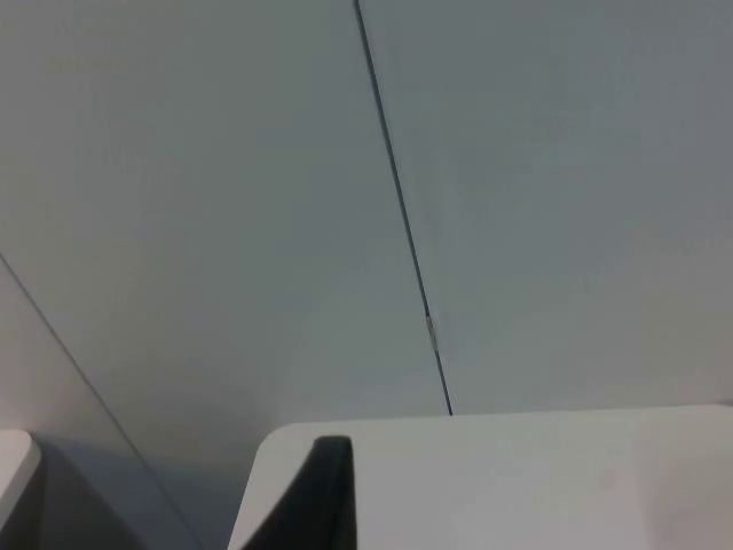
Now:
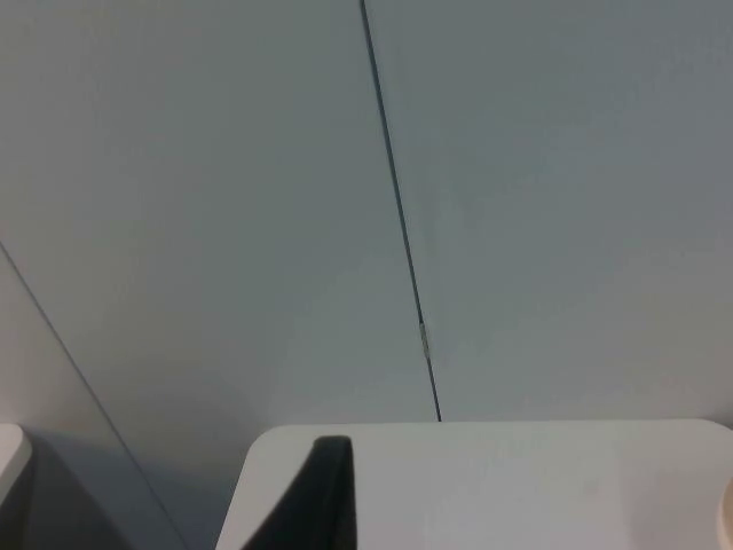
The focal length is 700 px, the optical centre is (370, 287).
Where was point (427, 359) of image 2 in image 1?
[435, 352]
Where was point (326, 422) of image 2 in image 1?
[336, 419]
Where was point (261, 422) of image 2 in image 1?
[270, 421]
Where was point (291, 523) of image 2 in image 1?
on the gripper
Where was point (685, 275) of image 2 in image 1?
[699, 258]
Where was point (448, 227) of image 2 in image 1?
[451, 217]
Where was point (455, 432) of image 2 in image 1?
[466, 425]
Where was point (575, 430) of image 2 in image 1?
[590, 420]
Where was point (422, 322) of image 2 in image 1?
[428, 315]
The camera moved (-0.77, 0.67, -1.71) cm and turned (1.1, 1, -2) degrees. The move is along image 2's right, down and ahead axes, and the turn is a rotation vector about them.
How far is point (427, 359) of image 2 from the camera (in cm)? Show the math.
Match in image 1: (435, 352)
Lens distortion: small
With the camera's turn undone = (435, 352) rotated by (-1.1, -1, 2) degrees = (420, 367)
Disparity in y = 367 - 359 = 8 px, too small to triangulate
Depth by eye ≈ 70.1 cm
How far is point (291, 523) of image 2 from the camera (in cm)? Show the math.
Match in image 1: it moves with the camera, so can't triangulate
Depth by eye ≈ 8.5 cm
